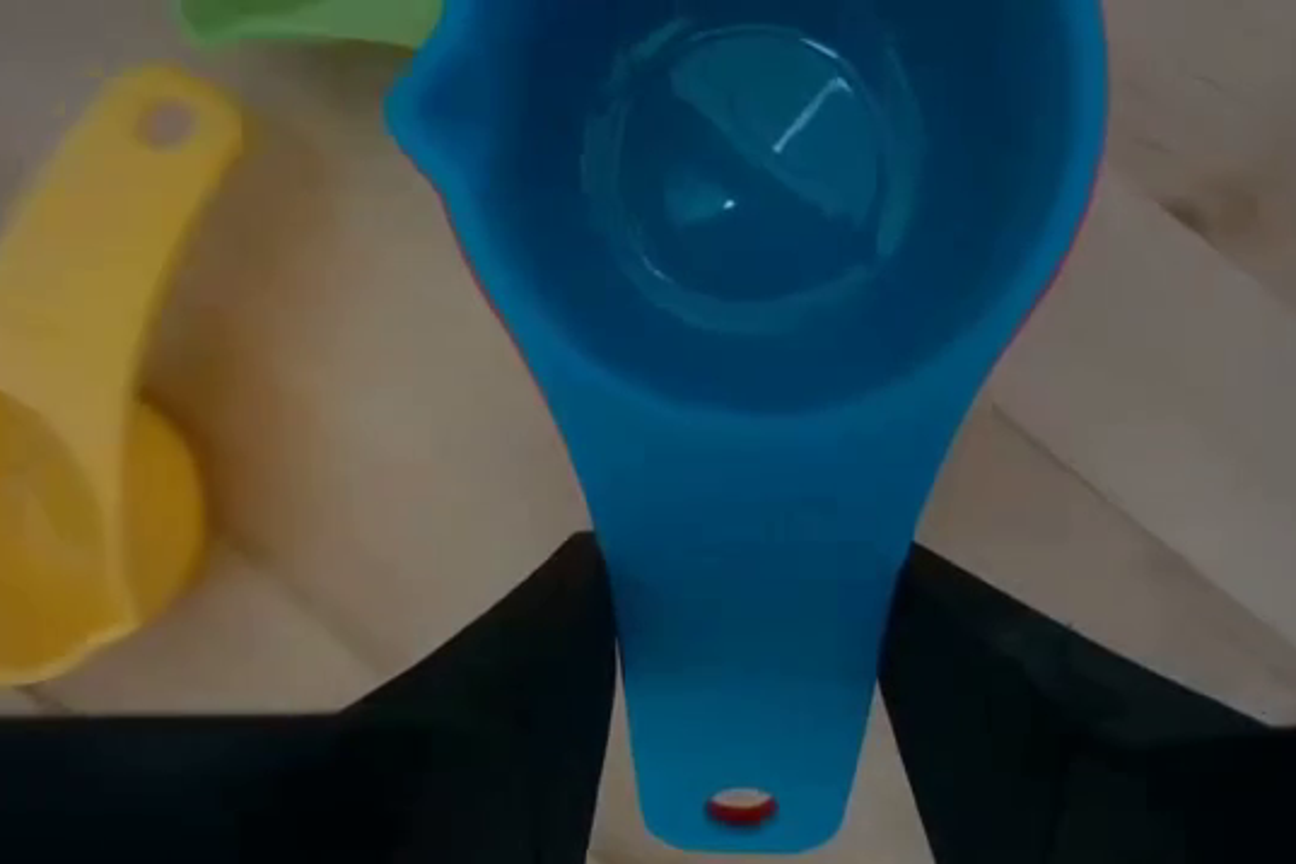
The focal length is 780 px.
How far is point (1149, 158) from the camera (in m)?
0.14
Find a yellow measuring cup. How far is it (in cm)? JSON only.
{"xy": [59, 527], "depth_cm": 18.0}
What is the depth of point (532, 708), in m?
0.06
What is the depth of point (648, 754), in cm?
10.5
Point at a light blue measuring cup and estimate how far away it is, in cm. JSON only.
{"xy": [761, 182], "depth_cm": 8.6}
